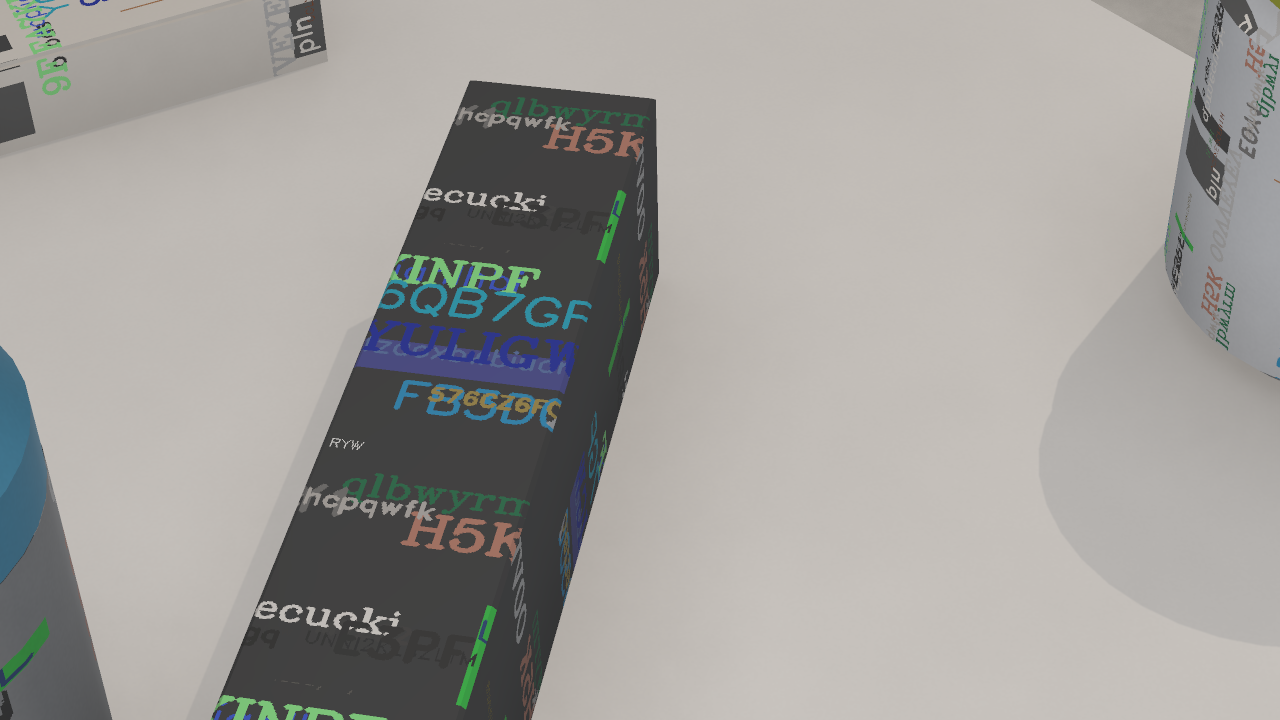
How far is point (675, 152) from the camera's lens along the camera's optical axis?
55.4 cm

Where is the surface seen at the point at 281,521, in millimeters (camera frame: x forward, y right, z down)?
(473, -68, 31)

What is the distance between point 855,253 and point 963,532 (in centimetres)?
8.3

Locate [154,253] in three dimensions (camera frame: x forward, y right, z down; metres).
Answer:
(0.531, -0.104, -0.023)

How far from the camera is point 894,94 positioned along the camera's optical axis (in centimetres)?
56.8

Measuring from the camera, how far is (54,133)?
1.837ft

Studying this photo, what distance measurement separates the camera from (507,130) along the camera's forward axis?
484 millimetres

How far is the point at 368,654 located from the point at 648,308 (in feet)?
0.479

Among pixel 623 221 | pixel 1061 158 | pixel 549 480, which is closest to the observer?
pixel 549 480

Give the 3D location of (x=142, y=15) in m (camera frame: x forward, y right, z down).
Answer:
(0.556, -0.111, -0.077)

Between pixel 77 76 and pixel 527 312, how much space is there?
161 millimetres

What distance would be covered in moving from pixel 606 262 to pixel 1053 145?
0.461ft

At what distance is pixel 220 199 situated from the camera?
54.4 cm

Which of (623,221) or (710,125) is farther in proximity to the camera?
(710,125)

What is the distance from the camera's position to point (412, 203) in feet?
1.778

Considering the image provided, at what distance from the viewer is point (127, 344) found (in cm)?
51.0

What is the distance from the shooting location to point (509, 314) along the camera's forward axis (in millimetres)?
444

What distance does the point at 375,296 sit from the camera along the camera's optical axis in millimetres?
520

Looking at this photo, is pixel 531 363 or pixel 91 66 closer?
pixel 531 363

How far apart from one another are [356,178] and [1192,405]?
188mm

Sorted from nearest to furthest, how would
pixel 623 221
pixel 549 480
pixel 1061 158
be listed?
pixel 549 480 < pixel 623 221 < pixel 1061 158

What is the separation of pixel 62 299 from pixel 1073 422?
0.211 metres
